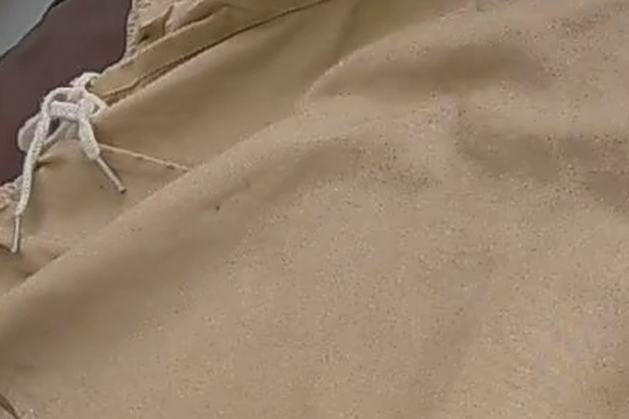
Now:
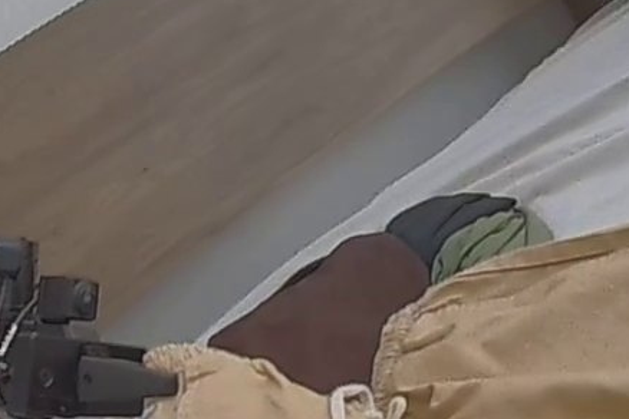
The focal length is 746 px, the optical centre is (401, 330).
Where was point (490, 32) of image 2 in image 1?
out of view
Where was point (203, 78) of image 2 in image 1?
out of view
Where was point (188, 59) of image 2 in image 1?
out of view
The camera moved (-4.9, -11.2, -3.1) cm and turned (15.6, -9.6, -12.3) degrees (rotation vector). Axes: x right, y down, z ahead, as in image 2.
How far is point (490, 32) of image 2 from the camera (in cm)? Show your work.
In image 1: out of view, so can't triangulate
Estimated depth ≈ 128.3 cm
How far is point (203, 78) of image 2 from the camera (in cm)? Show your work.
In image 1: out of view, so can't triangulate
Estimated depth ≈ 105.2 cm
